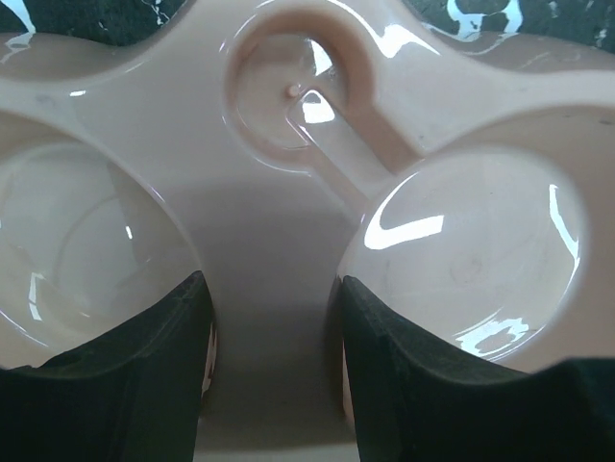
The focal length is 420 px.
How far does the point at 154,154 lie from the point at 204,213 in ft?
0.067

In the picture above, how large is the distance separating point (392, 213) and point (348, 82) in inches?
2.72

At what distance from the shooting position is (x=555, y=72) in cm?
11.0

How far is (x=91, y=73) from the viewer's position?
0.102m

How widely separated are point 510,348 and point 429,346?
0.117 metres

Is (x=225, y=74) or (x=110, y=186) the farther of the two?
(x=110, y=186)

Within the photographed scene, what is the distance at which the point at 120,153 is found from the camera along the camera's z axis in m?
0.107

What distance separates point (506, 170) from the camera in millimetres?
165

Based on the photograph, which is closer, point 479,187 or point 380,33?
point 380,33

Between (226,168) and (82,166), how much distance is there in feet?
0.261

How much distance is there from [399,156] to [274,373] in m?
0.077

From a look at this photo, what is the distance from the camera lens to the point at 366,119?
0.362 ft

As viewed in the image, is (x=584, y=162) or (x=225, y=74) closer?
(x=225, y=74)

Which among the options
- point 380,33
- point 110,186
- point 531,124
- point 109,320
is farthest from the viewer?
point 109,320

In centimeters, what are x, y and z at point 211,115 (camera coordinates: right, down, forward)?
(-2.5, -2.9, 10.6)

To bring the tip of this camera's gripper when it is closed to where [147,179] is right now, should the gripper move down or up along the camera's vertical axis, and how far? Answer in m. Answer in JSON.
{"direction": "up", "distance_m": 0.033}

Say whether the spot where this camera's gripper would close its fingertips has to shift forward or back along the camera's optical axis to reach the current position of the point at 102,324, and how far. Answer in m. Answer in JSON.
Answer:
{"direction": "forward", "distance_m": 0.033}

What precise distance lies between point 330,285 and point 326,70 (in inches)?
2.37

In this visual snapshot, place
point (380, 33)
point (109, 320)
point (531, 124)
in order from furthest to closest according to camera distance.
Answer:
1. point (109, 320)
2. point (531, 124)
3. point (380, 33)

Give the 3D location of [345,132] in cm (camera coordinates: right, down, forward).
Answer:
(1.0, -2.7, 11.5)

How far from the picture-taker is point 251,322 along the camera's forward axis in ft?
0.419

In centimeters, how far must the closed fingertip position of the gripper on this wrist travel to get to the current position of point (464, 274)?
8.3

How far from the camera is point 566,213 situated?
168mm

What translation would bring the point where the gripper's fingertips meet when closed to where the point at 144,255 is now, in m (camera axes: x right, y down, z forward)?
(-0.058, -0.009, 0.024)

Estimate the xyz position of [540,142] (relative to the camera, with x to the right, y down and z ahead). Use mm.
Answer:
(80, -30, 148)

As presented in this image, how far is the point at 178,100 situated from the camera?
10.4cm

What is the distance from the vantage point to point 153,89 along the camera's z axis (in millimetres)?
102
